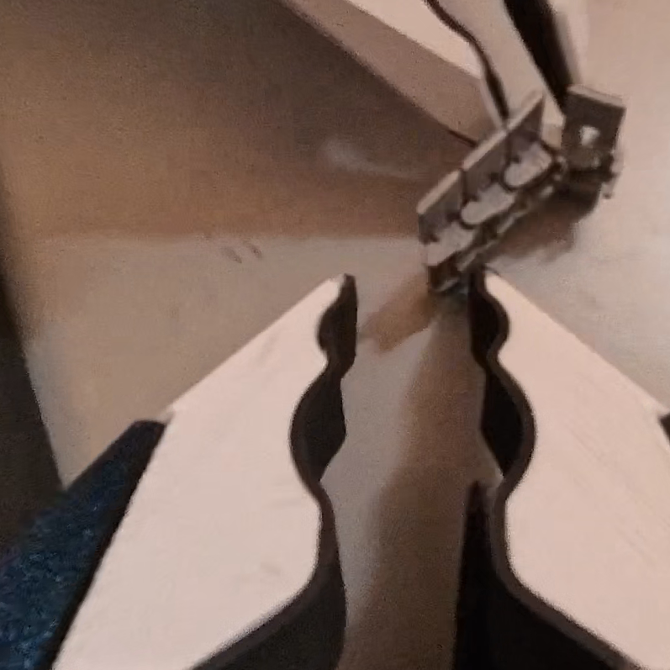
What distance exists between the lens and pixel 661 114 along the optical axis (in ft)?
0.528

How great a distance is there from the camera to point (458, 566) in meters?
0.141

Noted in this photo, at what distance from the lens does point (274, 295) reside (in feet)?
0.545

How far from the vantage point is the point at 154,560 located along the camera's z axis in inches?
3.01

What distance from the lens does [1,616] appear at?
7.3cm

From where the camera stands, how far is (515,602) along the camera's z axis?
0.221 ft

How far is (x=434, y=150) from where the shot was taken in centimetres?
16.9

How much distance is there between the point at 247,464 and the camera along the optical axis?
0.290 ft

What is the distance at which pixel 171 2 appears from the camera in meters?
0.194
